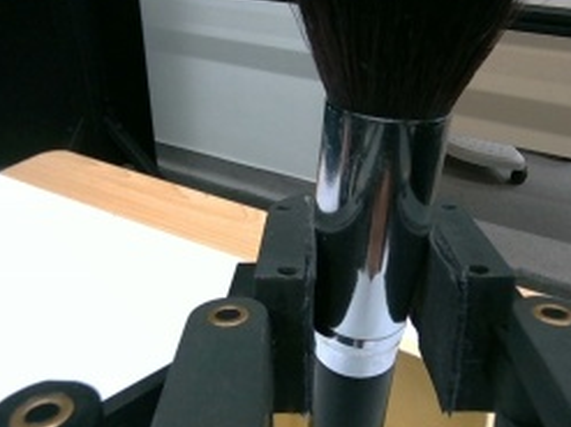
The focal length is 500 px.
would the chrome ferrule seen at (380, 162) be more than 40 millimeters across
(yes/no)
no
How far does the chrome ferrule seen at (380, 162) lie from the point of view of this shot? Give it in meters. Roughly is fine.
0.08 meters
